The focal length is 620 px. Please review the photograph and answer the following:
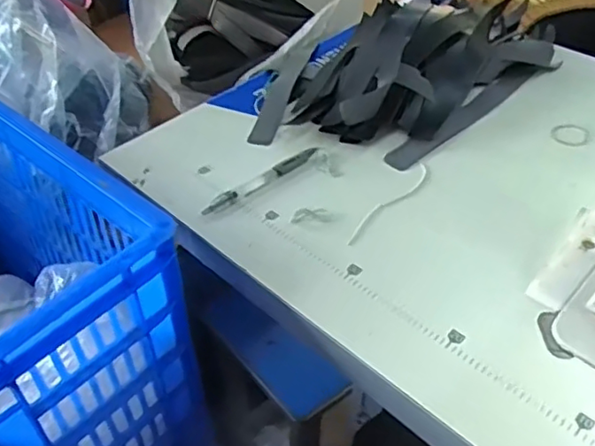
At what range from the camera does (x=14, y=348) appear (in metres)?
0.423

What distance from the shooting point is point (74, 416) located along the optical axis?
0.537 meters

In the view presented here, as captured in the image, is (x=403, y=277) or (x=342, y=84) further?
(x=342, y=84)

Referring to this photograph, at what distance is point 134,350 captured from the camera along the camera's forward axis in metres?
0.545

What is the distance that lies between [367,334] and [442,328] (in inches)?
2.30

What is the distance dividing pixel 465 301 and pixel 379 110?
0.805 feet

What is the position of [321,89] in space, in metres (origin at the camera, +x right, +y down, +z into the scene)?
(0.028, -0.152, 0.706)

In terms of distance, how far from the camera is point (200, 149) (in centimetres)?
65.4

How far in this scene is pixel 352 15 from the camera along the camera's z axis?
2.700 feet

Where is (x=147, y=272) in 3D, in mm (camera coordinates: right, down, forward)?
(-125, 41, 506)

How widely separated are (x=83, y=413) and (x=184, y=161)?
0.865ft

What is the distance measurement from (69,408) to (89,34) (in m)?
0.475

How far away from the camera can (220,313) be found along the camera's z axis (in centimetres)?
88.8

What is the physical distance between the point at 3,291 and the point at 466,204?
64.5 centimetres

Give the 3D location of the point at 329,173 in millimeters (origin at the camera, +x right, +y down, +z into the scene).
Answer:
(32, -50, 619)

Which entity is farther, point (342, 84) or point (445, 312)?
point (342, 84)

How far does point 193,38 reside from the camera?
96.7cm

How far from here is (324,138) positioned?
663 millimetres

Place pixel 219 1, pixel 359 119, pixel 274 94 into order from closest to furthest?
pixel 359 119 < pixel 274 94 < pixel 219 1

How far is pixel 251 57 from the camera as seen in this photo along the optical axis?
95.2cm

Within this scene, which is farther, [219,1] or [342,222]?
[219,1]

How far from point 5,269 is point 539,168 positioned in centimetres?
71.4

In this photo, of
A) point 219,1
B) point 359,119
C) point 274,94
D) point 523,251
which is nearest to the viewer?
point 523,251
